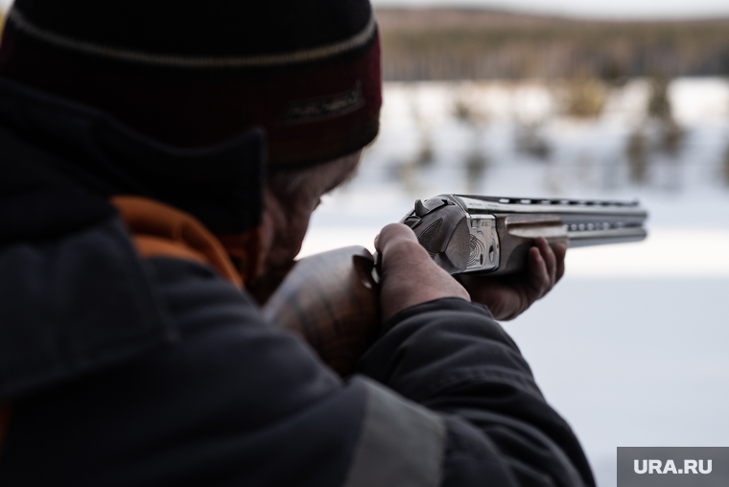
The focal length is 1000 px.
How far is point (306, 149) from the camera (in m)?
0.628
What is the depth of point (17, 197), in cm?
53.3
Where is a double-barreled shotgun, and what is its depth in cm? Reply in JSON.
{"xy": [453, 246], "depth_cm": 87.1}
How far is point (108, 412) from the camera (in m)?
0.530
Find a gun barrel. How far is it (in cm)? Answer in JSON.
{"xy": [515, 227], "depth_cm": 97.0}
